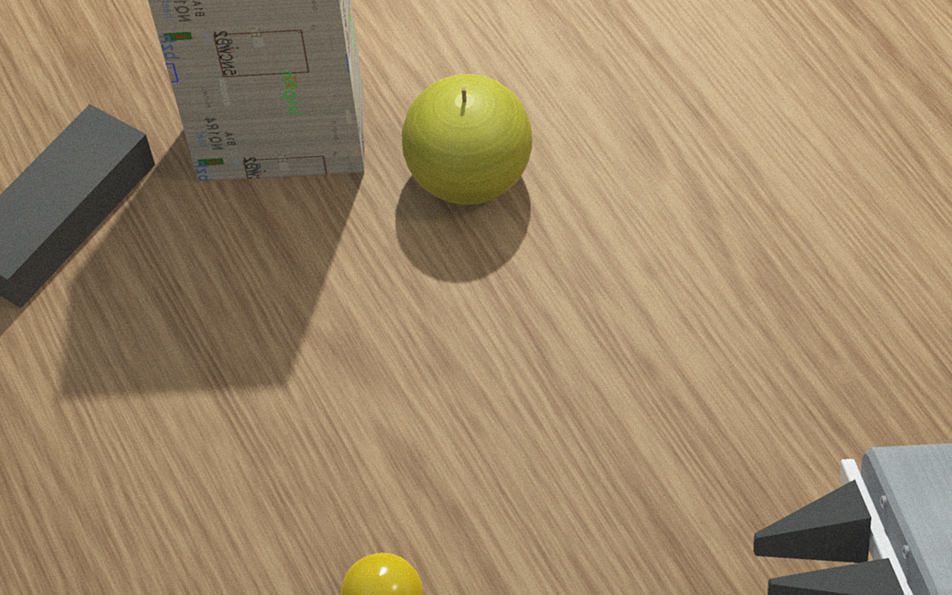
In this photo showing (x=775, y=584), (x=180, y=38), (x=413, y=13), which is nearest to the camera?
(x=775, y=584)

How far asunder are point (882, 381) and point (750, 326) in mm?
75

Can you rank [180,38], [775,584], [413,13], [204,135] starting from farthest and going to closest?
1. [413,13]
2. [204,135]
3. [180,38]
4. [775,584]

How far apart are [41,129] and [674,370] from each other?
0.403m

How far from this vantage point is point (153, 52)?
1.077 m

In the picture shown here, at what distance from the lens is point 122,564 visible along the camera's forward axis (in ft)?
2.918

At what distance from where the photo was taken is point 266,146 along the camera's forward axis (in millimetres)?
996

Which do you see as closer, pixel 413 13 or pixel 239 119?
pixel 239 119

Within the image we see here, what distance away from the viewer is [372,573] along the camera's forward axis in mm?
839

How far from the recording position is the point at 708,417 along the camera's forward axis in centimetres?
92.3

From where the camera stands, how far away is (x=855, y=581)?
67.2 centimetres

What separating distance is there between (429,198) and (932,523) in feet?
1.345

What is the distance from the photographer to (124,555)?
2.927 ft

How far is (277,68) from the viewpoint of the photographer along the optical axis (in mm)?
941

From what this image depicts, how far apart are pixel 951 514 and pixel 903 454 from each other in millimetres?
45

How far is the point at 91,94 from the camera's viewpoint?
3.477 ft

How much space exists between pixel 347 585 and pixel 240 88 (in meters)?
0.281

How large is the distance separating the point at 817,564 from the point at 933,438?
0.096 meters

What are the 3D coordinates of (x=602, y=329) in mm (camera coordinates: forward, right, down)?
(955, 68, 17)

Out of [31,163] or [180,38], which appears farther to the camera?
[31,163]

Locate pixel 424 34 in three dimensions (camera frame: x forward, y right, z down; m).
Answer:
(1.076, -0.031, -0.160)

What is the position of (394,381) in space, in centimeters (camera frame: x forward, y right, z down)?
(94.2, -4.3, 4.5)
